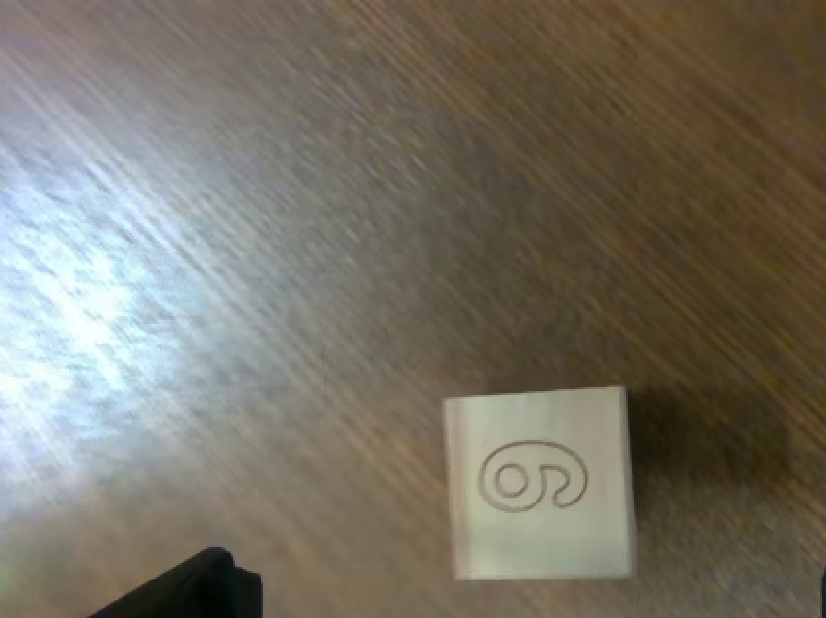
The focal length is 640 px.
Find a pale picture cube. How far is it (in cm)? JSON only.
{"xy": [536, 443], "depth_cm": 10.6}
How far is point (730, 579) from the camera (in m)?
0.127
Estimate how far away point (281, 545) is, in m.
0.147
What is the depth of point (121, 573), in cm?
15.4
